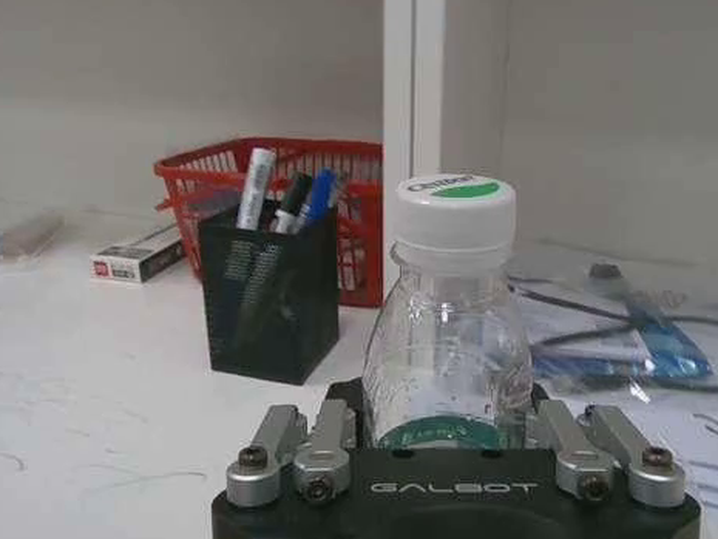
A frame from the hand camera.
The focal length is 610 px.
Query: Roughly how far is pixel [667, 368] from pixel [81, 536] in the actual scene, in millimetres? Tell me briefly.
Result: Somewhere around 351 millimetres.
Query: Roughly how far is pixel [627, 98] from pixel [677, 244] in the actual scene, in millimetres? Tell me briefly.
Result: Somewhere around 152 millimetres.
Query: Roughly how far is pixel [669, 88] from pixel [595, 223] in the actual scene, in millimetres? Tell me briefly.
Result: Somewhere around 143 millimetres.
